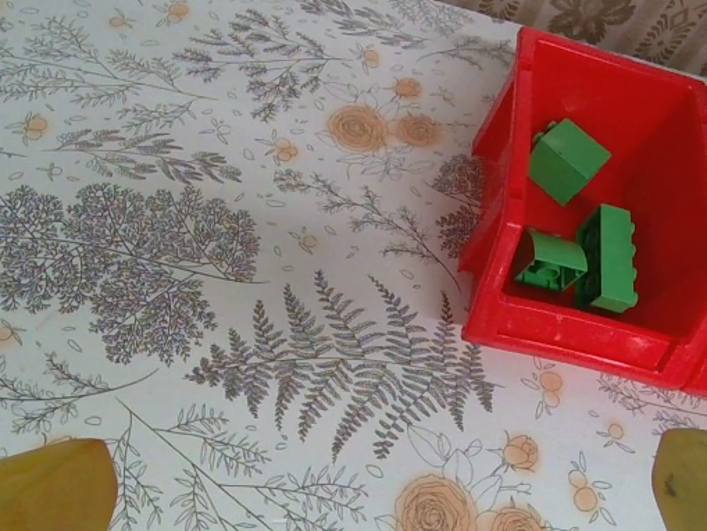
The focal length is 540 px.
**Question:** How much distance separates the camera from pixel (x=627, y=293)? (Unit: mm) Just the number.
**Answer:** 290

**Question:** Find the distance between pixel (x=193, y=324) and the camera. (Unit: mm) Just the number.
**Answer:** 282

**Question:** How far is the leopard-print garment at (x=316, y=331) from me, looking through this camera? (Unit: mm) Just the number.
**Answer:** not found

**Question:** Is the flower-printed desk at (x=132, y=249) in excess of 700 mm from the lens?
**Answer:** no

